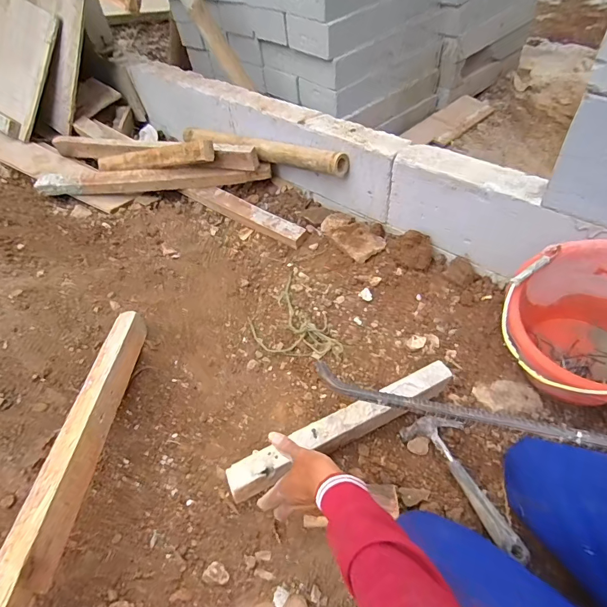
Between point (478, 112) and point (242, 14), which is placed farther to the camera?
point (478, 112)

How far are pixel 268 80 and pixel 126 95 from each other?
65.7 cm

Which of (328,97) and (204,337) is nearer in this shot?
(204,337)

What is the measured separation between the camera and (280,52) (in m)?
1.51

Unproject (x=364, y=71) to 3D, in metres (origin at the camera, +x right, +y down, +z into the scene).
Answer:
(0.230, -0.871, 1.466)

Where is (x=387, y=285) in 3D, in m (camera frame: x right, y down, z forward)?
(0.212, -0.046, 0.983)

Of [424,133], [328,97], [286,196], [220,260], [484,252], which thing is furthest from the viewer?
[424,133]

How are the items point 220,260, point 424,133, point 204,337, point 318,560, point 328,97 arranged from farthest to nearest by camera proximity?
point 424,133
point 328,97
point 220,260
point 204,337
point 318,560

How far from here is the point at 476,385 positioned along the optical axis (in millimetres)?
771

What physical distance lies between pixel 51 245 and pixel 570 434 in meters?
1.12

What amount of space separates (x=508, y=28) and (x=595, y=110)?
1726 mm

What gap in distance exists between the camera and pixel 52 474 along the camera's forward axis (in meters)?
0.48

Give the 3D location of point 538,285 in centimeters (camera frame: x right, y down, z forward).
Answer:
(46.5, -3.6, 77.0)

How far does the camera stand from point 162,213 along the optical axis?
1.24 m

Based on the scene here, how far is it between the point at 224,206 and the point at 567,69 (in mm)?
2167

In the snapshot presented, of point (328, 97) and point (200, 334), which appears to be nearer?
point (200, 334)

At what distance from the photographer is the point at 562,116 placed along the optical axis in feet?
5.97

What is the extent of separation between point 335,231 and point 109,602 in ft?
2.96

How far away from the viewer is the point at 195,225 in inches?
46.54

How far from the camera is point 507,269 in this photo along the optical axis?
35.47 inches

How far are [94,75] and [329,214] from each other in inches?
58.10

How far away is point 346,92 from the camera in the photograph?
143.1cm

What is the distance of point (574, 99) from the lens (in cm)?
190.1
